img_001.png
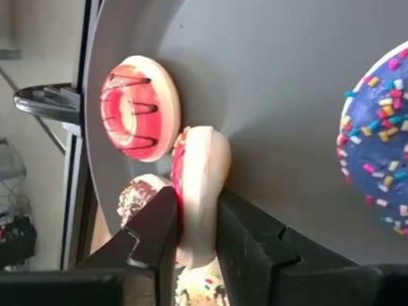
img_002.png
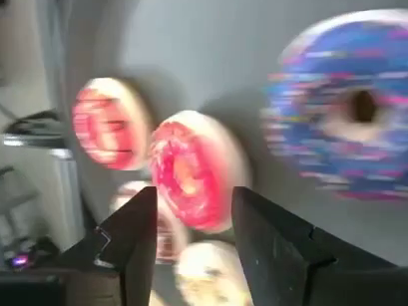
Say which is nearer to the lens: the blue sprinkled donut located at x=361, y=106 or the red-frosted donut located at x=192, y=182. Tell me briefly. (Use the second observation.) Pretty sure it's the blue sprinkled donut.
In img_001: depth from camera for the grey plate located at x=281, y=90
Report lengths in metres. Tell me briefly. The camera is 0.111 m from the grey plate located at x=281, y=90.
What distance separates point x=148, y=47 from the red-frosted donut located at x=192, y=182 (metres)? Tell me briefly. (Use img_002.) Straight line: 0.062 m.
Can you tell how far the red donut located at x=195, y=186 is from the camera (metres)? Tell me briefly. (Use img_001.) 0.095 m or so.
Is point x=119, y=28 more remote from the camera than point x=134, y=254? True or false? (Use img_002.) true
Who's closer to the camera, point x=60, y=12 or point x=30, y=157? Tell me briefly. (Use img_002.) Point x=60, y=12 sits closer.
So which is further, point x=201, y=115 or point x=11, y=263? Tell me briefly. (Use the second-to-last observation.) Looks like point x=11, y=263.
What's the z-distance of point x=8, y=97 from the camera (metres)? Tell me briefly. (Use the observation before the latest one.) 3.052 m from the camera.
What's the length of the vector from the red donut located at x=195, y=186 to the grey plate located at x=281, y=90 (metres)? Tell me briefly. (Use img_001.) It's about 0.044 m.
